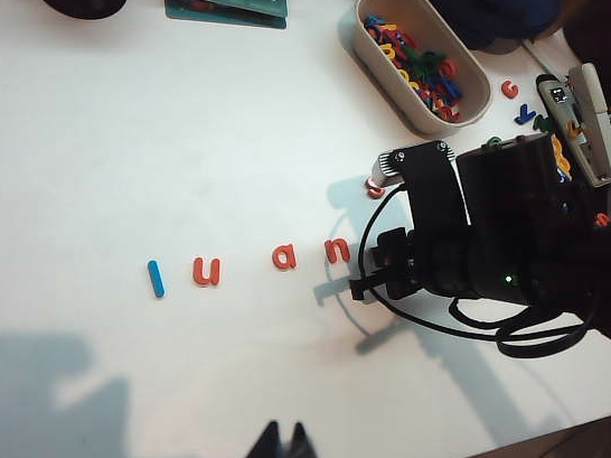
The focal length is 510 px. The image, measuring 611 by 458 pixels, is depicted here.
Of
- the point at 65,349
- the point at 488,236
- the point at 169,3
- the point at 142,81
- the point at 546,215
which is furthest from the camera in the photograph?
the point at 169,3

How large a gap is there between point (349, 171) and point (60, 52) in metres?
0.294

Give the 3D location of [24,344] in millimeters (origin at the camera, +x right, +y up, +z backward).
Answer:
(-209, -86, -391)

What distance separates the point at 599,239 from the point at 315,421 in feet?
0.905

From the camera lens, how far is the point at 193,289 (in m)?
0.445

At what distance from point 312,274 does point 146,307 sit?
15.1cm

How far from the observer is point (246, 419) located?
0.422 m

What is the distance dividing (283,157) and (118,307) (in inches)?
8.38

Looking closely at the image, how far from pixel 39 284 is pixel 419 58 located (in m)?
0.466

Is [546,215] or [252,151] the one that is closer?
[546,215]

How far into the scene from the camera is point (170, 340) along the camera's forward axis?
425 millimetres

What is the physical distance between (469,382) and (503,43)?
18.48 inches

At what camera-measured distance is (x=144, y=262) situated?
0.440 meters

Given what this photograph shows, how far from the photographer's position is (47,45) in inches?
18.90

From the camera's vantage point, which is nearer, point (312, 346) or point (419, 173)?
point (419, 173)

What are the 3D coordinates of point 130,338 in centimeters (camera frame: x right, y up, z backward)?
(-14.0, -8.8, -41.6)

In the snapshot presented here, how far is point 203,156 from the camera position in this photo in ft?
1.614

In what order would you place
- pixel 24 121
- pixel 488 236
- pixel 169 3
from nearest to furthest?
1. pixel 488 236
2. pixel 24 121
3. pixel 169 3

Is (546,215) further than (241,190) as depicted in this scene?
No

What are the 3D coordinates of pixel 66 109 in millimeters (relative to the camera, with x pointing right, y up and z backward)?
(-210, 105, -465)

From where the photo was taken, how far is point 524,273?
0.317 m

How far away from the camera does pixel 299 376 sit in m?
0.448

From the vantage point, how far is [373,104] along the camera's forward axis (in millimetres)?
583
